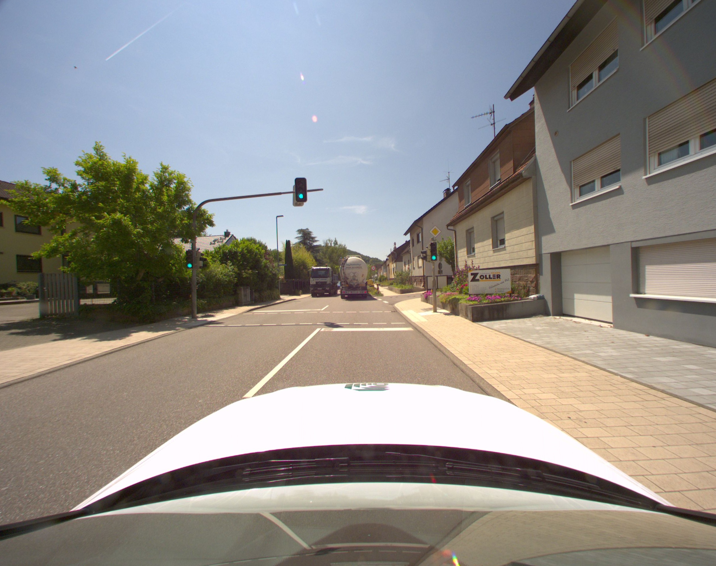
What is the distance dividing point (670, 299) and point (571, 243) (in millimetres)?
2972

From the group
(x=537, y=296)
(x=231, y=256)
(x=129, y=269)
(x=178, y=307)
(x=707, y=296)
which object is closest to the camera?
(x=707, y=296)

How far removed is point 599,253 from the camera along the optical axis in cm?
755

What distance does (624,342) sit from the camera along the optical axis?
5468 millimetres

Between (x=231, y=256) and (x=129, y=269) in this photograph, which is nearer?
(x=129, y=269)

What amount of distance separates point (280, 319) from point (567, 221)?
1097 cm

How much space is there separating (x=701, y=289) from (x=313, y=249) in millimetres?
70617

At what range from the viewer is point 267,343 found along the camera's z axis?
6.94 meters

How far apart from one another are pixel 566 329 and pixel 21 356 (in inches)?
505

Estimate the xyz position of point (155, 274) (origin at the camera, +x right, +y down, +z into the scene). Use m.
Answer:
(-9.11, -0.29, 11.76)

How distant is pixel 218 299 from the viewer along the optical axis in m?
15.9

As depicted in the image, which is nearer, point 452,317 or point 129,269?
point 452,317

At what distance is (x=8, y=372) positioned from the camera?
4.87m

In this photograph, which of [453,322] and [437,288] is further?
[437,288]

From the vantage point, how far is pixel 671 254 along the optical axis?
5.57 metres

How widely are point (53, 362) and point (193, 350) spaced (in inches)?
96.4

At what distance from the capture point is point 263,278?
2112 cm

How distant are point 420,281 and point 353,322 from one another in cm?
2211

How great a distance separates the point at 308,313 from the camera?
13537 mm

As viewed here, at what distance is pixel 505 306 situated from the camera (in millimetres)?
9342

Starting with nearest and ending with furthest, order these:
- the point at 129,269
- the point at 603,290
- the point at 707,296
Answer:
1. the point at 707,296
2. the point at 603,290
3. the point at 129,269

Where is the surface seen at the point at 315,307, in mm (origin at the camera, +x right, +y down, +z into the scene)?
(-3054, 1630, 17136)

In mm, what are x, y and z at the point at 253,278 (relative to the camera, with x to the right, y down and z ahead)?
(-8101, -193, 19736)
